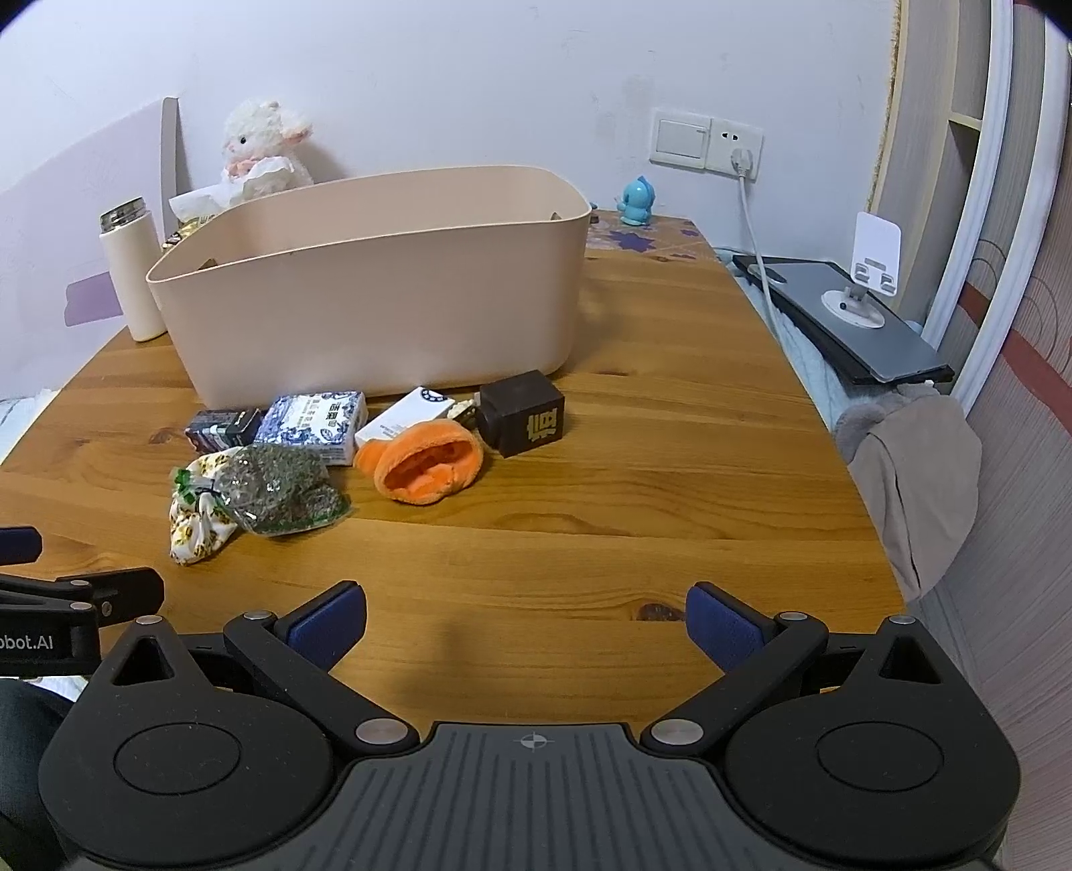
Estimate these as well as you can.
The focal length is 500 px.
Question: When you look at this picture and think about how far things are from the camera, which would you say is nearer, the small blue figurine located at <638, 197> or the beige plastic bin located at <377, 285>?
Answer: beige plastic bin

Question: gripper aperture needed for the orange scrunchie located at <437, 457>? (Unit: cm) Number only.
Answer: 4.1

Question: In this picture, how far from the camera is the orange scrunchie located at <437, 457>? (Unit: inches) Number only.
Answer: 10.5

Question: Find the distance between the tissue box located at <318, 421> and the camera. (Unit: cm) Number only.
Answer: 27.6

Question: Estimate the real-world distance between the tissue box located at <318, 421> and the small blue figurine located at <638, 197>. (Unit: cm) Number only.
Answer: 54.5

